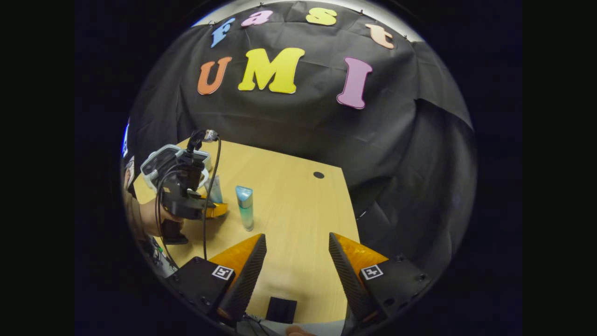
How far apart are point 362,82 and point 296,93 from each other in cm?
34.7

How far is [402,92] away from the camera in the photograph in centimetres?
56.0

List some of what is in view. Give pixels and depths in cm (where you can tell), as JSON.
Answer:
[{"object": "bottle", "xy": [245, 205], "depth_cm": 27.8}, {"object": "small black block", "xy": [281, 309]}, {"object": "tube", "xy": [215, 189], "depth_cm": 32.1}, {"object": "suitcase", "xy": [161, 161]}]

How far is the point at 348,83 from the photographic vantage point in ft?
1.891

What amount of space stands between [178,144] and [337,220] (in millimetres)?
1032

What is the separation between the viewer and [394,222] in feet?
2.331

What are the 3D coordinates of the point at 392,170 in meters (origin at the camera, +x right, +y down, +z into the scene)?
(0.574, -0.002, 0.785)

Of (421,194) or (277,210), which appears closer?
(277,210)

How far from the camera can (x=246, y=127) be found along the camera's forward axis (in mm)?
771

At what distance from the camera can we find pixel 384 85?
55.8 cm

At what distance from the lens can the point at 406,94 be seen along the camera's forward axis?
0.559m

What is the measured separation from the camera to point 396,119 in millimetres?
641

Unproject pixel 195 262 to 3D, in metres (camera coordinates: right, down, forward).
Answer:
(-0.071, 0.071, 0.061)

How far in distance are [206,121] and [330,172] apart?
2.871 ft

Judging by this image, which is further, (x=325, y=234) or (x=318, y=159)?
(x=318, y=159)

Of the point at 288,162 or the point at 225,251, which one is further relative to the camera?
the point at 288,162

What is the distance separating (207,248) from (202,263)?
0.296 meters

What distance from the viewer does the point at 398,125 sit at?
650mm
